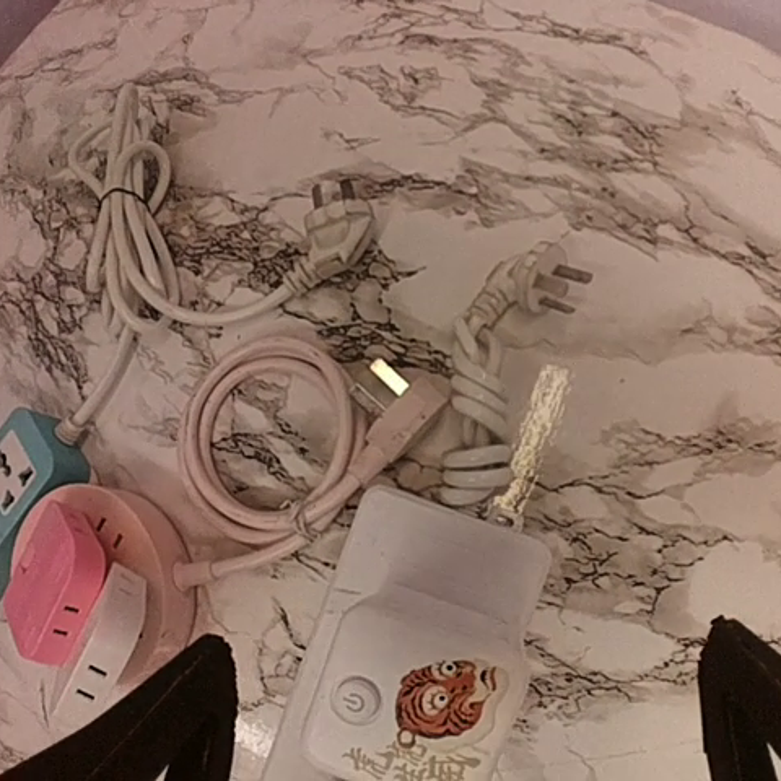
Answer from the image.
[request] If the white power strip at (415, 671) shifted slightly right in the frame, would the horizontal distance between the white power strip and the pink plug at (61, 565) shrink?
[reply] no
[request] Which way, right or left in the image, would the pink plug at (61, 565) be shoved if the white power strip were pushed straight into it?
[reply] left
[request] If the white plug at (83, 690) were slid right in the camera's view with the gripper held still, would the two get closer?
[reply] yes
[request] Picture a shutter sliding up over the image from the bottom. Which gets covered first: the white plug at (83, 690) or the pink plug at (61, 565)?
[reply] the white plug
